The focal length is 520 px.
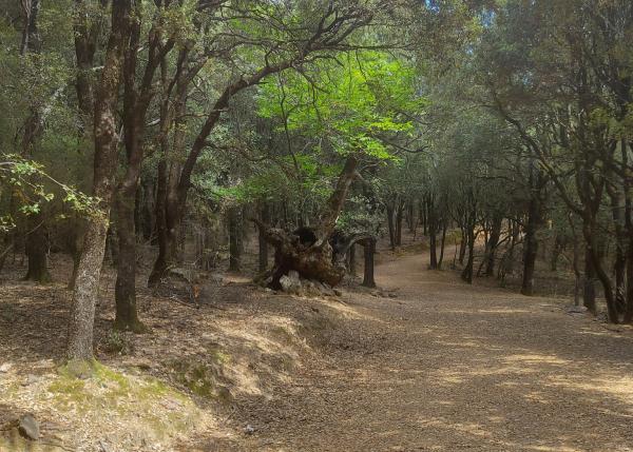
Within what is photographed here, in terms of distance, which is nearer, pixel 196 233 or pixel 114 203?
pixel 114 203

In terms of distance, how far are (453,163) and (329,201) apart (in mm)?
10578

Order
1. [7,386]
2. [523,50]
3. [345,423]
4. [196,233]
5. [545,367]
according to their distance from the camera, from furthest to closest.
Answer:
[196,233]
[523,50]
[545,367]
[345,423]
[7,386]

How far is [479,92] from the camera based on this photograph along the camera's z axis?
17.1 m

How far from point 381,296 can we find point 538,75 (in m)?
10.6

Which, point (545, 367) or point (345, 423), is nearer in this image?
point (345, 423)

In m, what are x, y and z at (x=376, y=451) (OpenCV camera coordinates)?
(0.67, 2.54, 5.86)

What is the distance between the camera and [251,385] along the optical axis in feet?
26.6

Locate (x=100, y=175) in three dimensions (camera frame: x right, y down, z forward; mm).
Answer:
(-2669, -626, 6434)

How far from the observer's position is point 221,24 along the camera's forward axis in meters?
12.3

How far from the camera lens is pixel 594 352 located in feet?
35.9

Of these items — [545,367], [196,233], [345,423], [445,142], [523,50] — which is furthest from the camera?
[445,142]

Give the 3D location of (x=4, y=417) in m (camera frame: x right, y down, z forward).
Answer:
(-3.01, 1.85, 5.02)

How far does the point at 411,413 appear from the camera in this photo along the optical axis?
7.14 m

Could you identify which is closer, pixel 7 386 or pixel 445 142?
pixel 7 386

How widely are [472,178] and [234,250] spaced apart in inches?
495

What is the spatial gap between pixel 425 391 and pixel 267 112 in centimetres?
1075

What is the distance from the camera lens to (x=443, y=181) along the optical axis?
27641mm

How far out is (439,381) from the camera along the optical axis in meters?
8.77

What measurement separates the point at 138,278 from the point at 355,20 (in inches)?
442

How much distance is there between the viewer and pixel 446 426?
6543mm

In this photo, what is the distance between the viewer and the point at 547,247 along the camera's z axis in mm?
38750

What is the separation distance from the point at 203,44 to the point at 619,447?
9.41 meters
